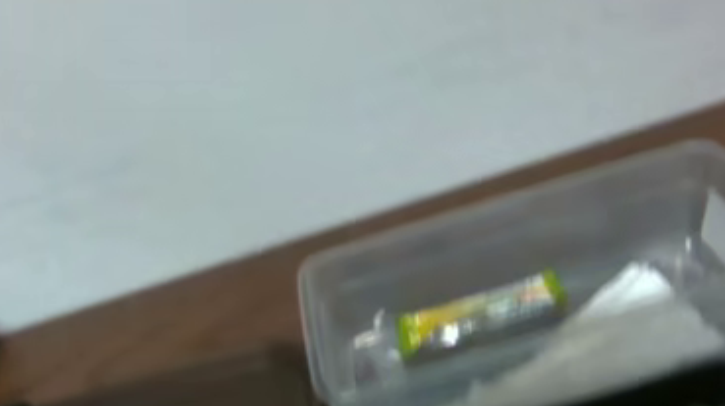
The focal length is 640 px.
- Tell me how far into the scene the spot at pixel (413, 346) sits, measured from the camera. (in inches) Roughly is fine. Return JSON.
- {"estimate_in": 19}
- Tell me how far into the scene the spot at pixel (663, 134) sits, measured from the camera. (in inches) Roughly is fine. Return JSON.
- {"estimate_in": 26}
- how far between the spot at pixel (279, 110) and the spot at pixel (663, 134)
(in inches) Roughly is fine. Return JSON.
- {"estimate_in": 15}
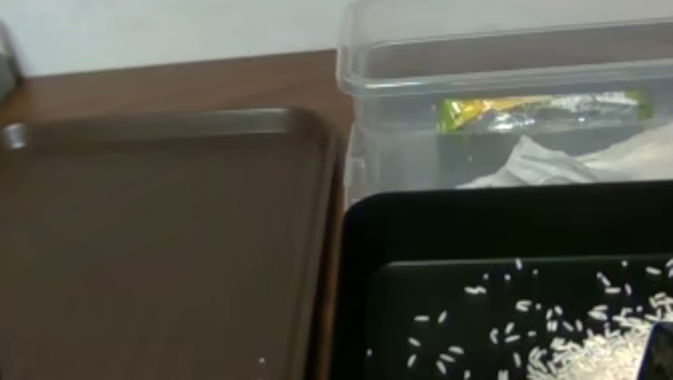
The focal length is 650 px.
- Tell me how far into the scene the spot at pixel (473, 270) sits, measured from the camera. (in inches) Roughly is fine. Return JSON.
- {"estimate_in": 14}
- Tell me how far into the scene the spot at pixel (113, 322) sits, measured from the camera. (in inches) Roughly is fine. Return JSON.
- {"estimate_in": 14}
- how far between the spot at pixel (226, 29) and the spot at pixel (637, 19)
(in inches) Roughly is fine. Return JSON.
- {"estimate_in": 15}
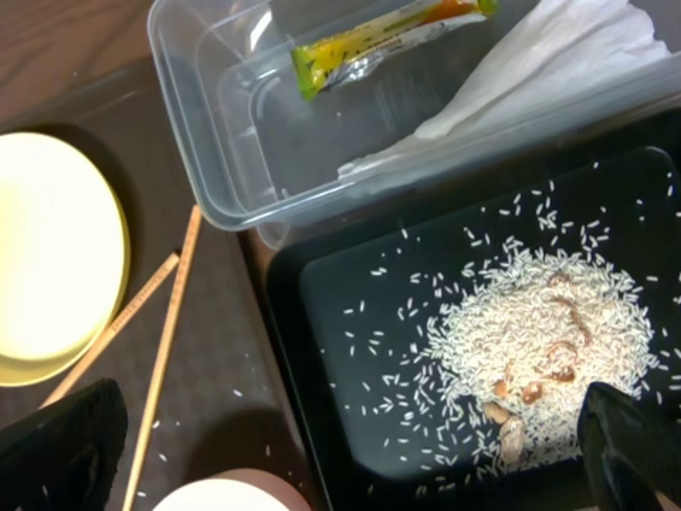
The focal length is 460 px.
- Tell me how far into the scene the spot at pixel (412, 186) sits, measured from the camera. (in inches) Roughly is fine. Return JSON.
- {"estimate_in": 12}
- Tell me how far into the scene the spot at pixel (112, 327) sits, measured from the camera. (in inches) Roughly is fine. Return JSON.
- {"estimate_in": 13}
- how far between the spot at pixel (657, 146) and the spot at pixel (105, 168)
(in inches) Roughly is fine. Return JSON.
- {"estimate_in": 15}
